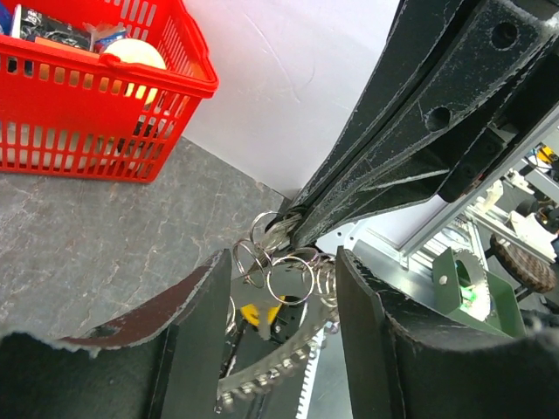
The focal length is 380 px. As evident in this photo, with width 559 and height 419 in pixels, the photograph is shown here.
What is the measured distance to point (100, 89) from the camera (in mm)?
494

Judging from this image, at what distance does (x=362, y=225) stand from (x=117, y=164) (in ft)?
1.393

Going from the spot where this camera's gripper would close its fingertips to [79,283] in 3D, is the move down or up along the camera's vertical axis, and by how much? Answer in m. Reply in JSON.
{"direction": "down", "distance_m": 0.080}

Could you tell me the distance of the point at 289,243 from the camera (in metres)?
0.172

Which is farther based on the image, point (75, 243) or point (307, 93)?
point (307, 93)

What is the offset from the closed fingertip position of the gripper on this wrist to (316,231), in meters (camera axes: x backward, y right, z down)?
(-0.023, 0.015, -0.009)

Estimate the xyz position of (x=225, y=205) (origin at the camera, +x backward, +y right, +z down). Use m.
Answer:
(-0.743, -0.105, -0.008)

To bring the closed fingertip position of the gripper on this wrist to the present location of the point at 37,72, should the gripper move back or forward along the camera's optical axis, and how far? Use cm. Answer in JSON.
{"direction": "forward", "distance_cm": 29.8}

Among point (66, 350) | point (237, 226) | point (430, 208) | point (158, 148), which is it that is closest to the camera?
point (66, 350)

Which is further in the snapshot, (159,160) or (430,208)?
(430,208)

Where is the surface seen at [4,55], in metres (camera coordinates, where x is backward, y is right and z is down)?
(-0.422, -0.305, -0.172)

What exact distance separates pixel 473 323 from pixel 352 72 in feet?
1.870

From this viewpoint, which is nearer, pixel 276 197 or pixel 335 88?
pixel 335 88

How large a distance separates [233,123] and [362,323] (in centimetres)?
78.1

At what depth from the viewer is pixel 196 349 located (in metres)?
0.087

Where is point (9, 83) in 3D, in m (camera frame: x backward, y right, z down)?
(-0.448, -0.319, -0.149)

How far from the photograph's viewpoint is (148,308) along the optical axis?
0.090 metres

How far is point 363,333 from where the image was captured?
0.092m

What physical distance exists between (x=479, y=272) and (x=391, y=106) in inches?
35.25

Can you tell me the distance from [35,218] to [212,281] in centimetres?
54.0

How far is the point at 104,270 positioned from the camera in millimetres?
535

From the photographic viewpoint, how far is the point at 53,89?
1.545 ft

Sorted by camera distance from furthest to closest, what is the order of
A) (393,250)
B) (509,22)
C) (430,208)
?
(393,250) > (430,208) > (509,22)

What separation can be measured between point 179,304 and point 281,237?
8.1 centimetres

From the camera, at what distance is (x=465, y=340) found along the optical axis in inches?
2.47

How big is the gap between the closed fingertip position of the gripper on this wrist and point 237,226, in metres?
0.576

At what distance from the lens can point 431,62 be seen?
13.6cm
